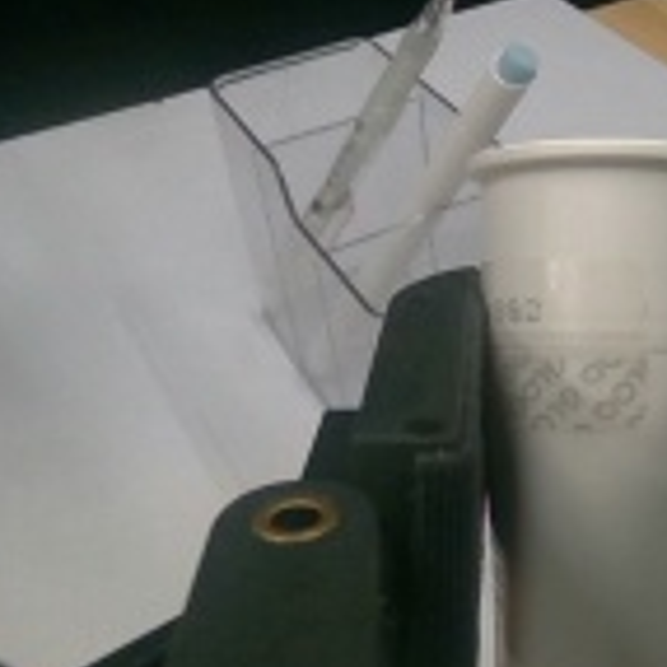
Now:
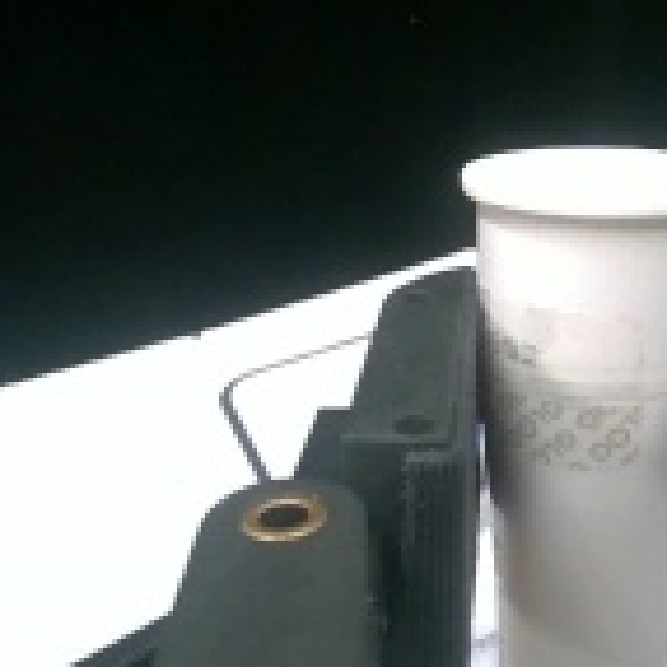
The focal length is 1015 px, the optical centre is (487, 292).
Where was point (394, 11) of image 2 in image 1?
out of view
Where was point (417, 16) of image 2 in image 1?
out of view
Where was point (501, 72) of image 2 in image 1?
out of view
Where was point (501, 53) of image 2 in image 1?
out of view
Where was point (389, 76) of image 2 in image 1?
out of view
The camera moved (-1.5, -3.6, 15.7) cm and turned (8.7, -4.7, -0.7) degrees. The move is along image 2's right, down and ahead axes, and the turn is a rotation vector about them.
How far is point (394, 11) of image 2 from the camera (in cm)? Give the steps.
Match in image 1: out of view, so can't triangulate
Depth ~ 94.2 cm
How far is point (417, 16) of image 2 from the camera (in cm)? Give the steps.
Match in image 1: out of view, so can't triangulate
Depth ~ 96.0 cm
